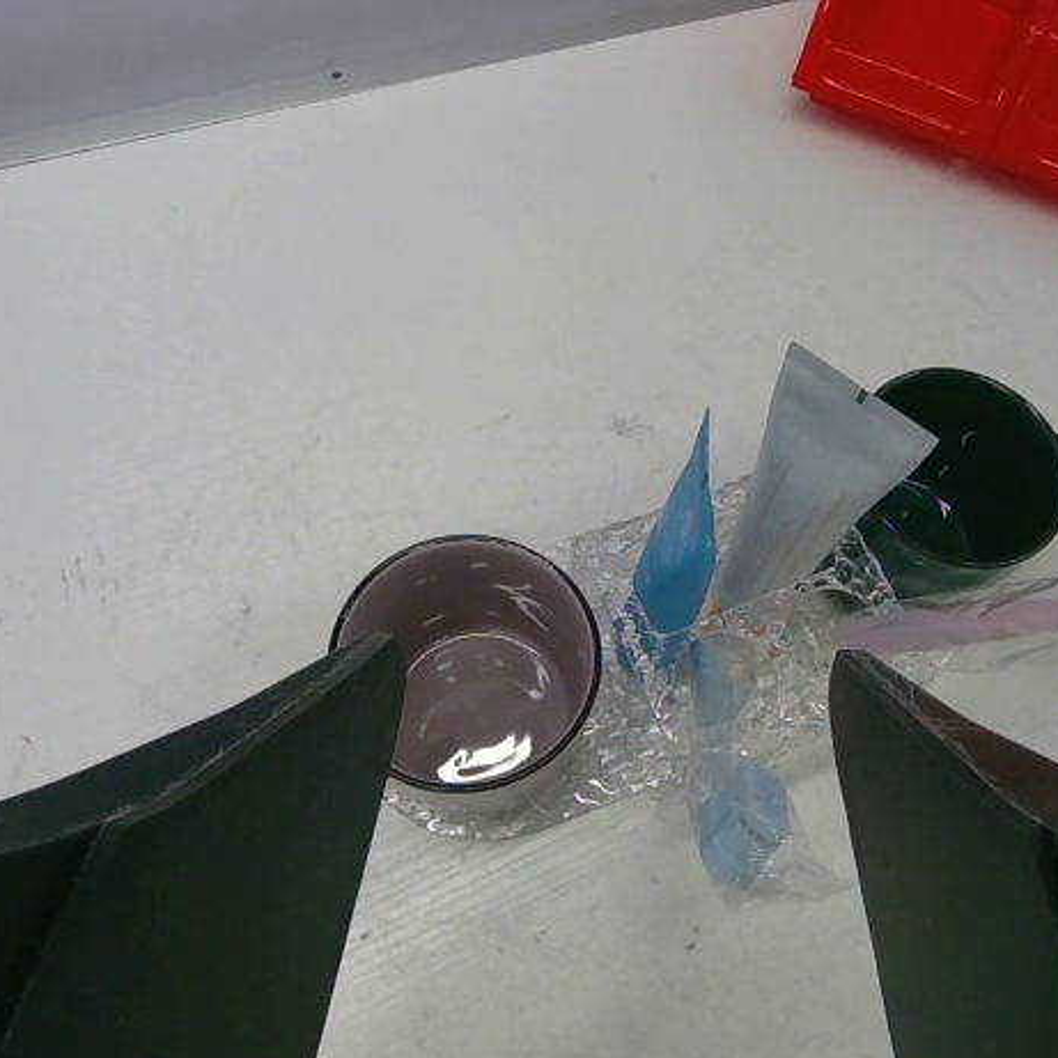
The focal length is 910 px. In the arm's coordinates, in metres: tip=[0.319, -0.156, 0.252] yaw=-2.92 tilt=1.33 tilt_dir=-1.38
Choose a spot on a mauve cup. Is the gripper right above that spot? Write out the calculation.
Mauve cup: at (496, 632)
Where the gripper would land: (565, 855)
Gap right in the picture ≈ -0.033 m
Gap up in the picture ≈ 0.085 m
Picture right, in the arm's axes = (cos(yaw), sin(yaw)) = (cos(-2.92), sin(-2.92)) = (-0.976, -0.220)
Picture up, in the arm's axes = (-sin(yaw), cos(yaw)) = (0.220, -0.976)
Move = gap right * picture right + gap up * picture up = -0.033 * (-0.976, -0.220) + 0.085 * (0.220, -0.976) = (0.051, -0.076) m
New position = tip + move = (0.319, -0.156) + (0.051, -0.076) = (0.370, -0.232) m
Length of the move = sqrt(0.051^2 + (-0.076)^2) = 0.092 m
Lined up (within 0.02 m)? 0.092 >= 0.02, so no
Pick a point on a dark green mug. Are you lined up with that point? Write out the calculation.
Dark green mug: at (985, 503)
Where the gripper would land: (565, 855)
Gap right in the picture ≈ 0.179 m
Gap up in the picture ≈ 0.150 m
Picture right, in the arm's axes = (cos(yaw), sin(yaw)) = (cos(-2.92), sin(-2.92)) = (-0.976, -0.220)
Picture up, in the arm's axes = (-sin(yaw), cos(yaw)) = (0.220, -0.976)
Move = gap right * picture right + gap up * picture up = 0.179 * (-0.976, -0.220) + 0.150 * (0.220, -0.976) = (-0.142, -0.186) m
New position = tip + move = (0.319, -0.156) + (-0.142, -0.186) = (0.177, -0.342) m
Length of the move = sqrt((-0.142)^2 + (-0.186)^2) = 0.234 m
Lined up (within 0.02 m)? 0.234 >= 0.02, so no
